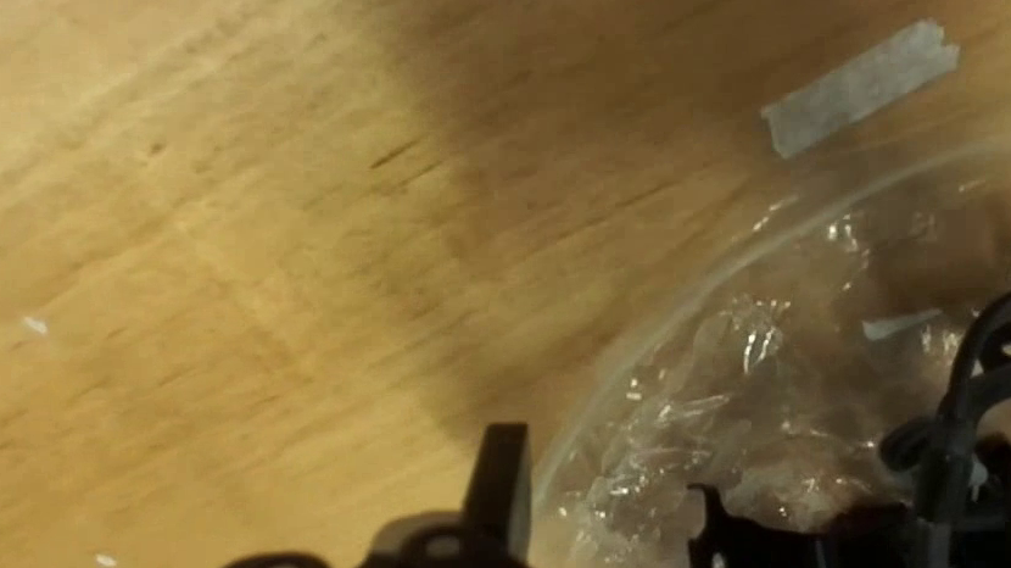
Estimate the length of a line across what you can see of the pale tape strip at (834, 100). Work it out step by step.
True span ≈ 4.1 cm
Edge pixels: (771, 135), (945, 39)
Span in pixels = √((945 − 771)² + (135 − 39)²) = 199 px
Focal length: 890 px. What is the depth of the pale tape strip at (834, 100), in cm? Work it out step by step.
Distance from the camera = focal length × true span ÷ span in pixels = 890 × 4.1 ÷ 199 = 18.3 cm
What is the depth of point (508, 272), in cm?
21.4
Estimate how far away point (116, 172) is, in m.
0.194
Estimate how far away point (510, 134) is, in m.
0.196
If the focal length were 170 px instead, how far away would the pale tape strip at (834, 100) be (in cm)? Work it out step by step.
Distance from the camera = focal length × true span ÷ span in pixels = 170 × 4.1 ÷ 199 = 3.5 cm
